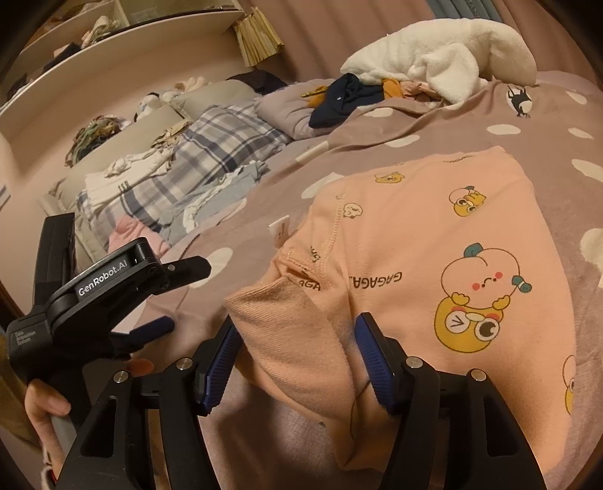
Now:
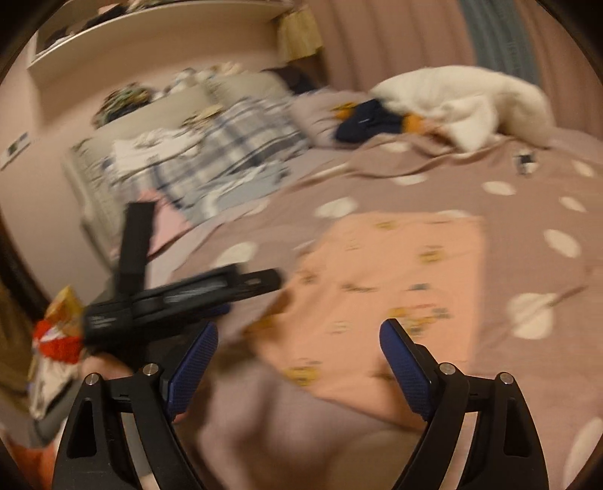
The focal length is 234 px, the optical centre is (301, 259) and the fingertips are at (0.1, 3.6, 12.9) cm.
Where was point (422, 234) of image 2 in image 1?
[443, 176]
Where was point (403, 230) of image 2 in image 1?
[415, 178]
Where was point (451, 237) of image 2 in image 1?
[483, 172]
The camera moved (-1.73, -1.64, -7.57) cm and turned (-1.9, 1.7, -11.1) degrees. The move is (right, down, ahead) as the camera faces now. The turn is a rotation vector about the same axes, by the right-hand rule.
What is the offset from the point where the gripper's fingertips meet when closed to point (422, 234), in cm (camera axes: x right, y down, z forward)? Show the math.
Match in image 1: (443, 176)
Lens distortion: too large to triangulate
Depth by eye ≈ 20.9 cm
Right of the camera ≈ 12.1 cm
Down from the camera ≈ -2.5 cm
Offset = (right, down, depth) - fingertips = (12.1, -2.5, 20.9) - (0.1, 3.6, 12.9) = (12.0, -6.1, 8.0) cm
Between the fingers? no
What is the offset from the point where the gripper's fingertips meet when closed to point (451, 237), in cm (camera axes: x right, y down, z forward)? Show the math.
Match in image 1: (483, 172)
Lens distortion: too large to triangulate
Depth by eye ≈ 19.5 cm
Right of the camera ≈ 14.8 cm
Down from the camera ≈ -2.2 cm
Offset = (right, down, depth) - fingertips = (14.8, -2.2, 19.5) - (0.1, 3.6, 12.9) = (14.7, -5.8, 6.6) cm
Between the fingers? no
